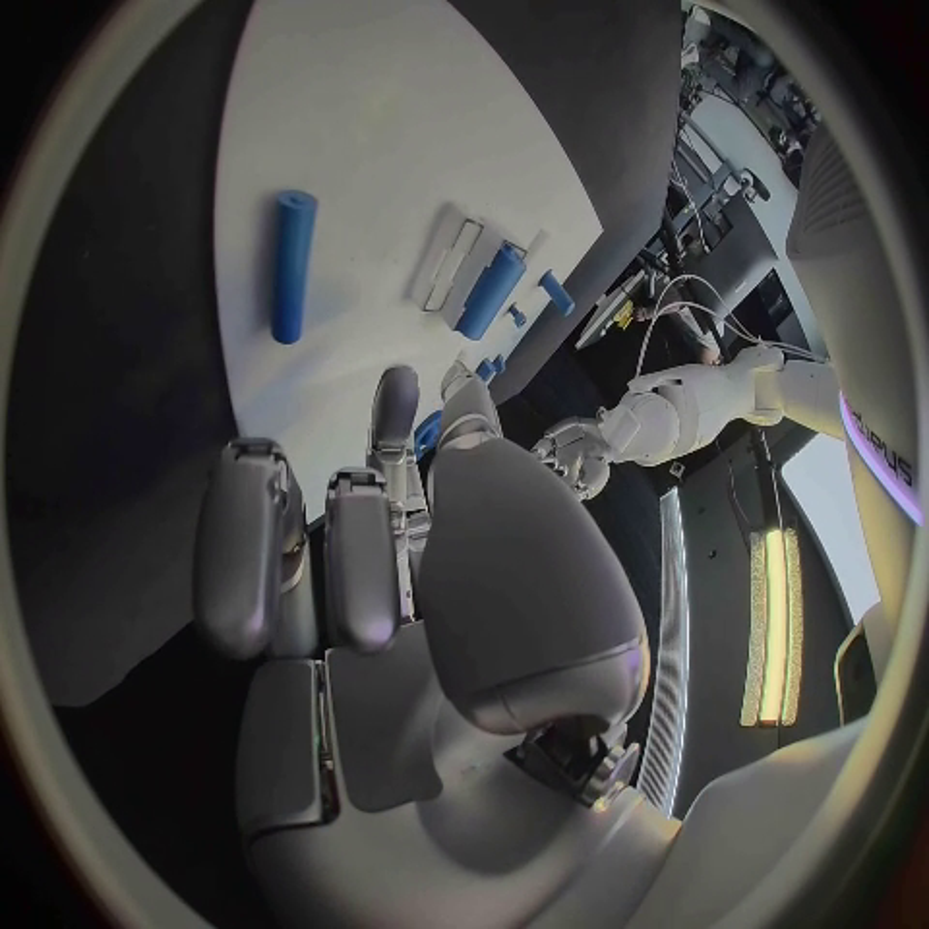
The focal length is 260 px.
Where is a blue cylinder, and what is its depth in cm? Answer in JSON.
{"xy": [508, 266], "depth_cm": 14.6}
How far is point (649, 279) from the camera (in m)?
1.058
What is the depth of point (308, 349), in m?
0.124
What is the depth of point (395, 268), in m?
0.125
